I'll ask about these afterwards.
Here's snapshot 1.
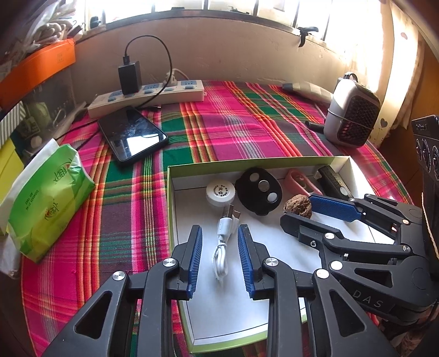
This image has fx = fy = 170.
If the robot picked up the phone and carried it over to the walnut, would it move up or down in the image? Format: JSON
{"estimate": "down"}

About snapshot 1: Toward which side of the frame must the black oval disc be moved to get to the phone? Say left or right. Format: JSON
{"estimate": "left"}

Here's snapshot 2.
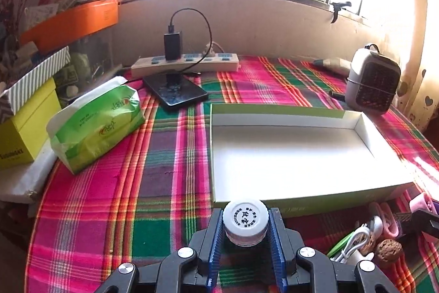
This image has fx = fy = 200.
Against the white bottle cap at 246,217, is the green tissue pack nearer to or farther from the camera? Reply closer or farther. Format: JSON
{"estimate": "farther"}

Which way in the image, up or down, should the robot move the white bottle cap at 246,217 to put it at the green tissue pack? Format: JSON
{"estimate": "up"}

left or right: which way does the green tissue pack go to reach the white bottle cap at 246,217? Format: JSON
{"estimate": "right"}

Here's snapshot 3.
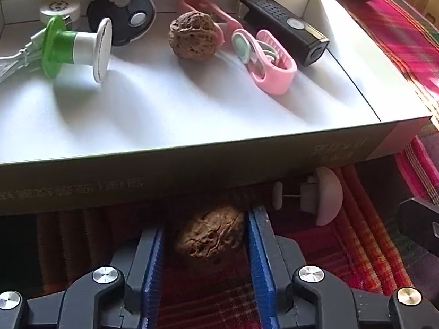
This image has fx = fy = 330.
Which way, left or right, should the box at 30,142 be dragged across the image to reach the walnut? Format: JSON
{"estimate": "right"}

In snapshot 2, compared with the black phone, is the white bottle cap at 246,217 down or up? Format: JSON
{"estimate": "down"}

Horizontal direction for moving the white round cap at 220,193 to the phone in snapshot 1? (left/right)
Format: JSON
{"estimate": "left"}

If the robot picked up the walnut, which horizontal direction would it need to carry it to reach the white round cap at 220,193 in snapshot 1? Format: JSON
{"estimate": "left"}

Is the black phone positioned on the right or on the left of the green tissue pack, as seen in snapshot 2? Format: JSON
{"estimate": "right"}

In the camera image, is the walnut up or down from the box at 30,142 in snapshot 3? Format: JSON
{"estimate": "up"}

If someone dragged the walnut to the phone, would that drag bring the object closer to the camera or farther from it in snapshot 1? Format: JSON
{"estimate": "farther"}

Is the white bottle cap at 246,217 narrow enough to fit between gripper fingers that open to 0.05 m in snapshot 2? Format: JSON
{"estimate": true}

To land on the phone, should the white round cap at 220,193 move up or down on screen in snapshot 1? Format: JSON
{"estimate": "up"}

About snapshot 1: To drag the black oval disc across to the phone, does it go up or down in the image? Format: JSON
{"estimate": "up"}

